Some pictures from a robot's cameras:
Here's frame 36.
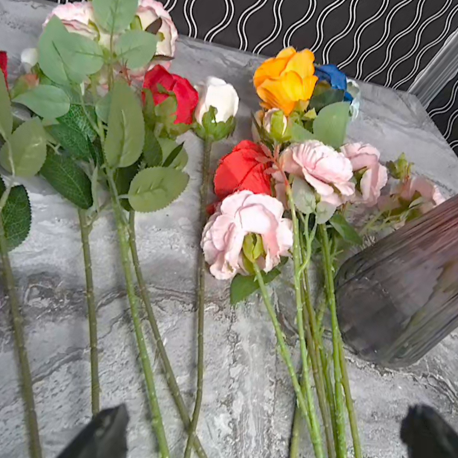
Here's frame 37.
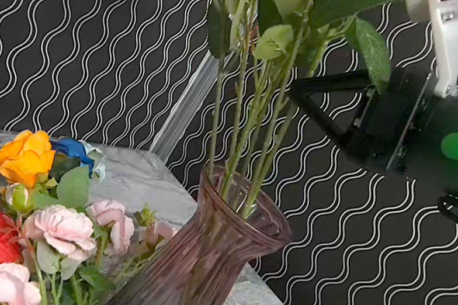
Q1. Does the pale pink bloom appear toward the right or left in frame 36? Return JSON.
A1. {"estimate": "right"}

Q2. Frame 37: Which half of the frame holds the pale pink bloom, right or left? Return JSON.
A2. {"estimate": "left"}

